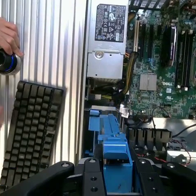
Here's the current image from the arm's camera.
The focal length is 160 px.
At what distance from the camera does the point at (139, 72) appear in inches? Round it. Format: JSON

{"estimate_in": 17}

The black keyboard located at (32, 130) is how far from the camera in inches? Round it. Format: JSON

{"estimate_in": 17}

the point at (26, 99) vs the point at (133, 161), which is further away
Format: JSON

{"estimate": "point at (26, 99)"}

